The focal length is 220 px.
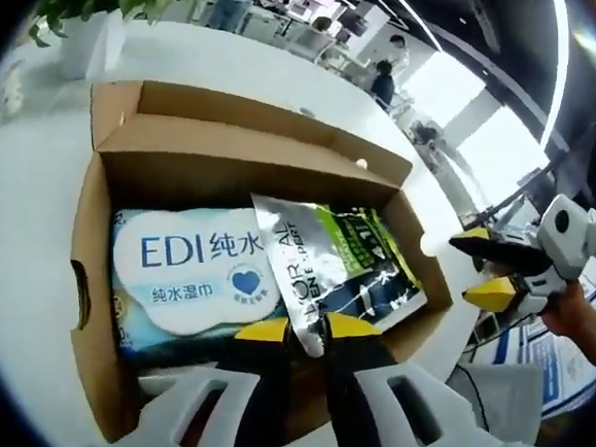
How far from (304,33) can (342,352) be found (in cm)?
270.6

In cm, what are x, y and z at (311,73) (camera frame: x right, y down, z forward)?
(4.8, -55.3, 67.2)

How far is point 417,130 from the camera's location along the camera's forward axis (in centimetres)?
392.6

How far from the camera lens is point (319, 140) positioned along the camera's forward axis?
0.330 metres

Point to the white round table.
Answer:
(24, 188)

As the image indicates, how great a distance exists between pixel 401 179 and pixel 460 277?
431 mm

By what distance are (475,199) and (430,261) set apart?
2.520 metres

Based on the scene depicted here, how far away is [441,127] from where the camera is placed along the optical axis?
388.7cm

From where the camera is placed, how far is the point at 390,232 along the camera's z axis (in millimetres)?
240

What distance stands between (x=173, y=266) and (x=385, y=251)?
0.184 metres

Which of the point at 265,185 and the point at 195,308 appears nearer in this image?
the point at 195,308

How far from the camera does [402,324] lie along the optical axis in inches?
7.61

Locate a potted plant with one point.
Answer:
[90,24]

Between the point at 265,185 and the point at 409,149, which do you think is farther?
the point at 409,149

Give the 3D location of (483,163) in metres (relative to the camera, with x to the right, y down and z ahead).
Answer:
(3.936, -1.275, 3.268)

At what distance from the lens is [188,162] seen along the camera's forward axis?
11.4cm

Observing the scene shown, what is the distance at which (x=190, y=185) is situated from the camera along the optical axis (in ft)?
0.416

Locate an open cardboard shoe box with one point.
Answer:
(250, 147)

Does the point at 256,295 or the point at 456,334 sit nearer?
the point at 256,295

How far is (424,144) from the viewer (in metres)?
3.840
